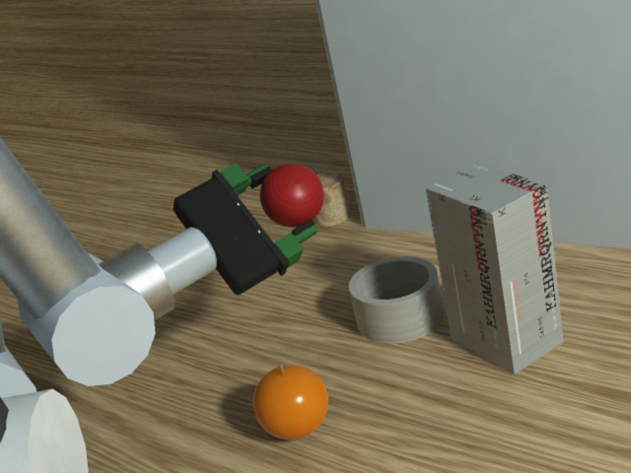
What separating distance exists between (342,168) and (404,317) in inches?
18.38

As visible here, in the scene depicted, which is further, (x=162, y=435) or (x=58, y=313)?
(x=162, y=435)

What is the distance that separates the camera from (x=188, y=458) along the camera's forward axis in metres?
0.888

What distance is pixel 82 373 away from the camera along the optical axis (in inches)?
31.53

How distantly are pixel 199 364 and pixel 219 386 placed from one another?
54 mm

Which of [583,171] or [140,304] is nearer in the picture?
[140,304]

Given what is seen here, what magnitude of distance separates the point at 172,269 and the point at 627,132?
1.580 ft

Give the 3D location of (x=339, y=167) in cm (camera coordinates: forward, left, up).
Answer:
(140.4, -3.5, 10.1)

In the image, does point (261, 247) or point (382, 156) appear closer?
point (261, 247)

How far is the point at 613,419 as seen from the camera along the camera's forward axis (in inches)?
32.19

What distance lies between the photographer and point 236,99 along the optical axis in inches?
69.85

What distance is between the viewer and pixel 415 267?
102.6cm

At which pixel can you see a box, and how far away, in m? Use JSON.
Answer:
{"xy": [497, 264], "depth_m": 0.845}

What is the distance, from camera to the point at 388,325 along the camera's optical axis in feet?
3.191

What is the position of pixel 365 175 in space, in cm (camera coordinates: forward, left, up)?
(117.7, -6.1, 7.4)

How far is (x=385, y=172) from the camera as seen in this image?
1160 millimetres

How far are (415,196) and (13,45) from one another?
5.645ft

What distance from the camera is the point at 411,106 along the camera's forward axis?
3.593 ft
